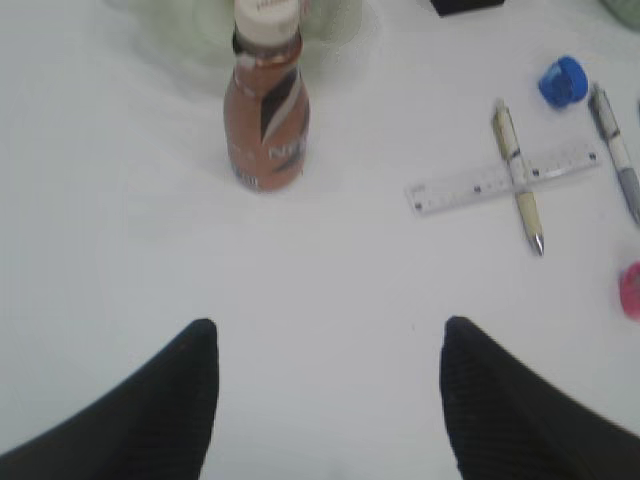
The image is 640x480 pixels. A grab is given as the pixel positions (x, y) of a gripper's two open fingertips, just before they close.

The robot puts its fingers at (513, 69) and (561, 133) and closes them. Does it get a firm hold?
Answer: No

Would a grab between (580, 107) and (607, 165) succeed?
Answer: No

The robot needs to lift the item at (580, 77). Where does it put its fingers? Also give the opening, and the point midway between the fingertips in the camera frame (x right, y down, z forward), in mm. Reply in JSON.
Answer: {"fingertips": [[531, 70], [586, 114]], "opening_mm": 62, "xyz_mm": [211, -117, 442]}

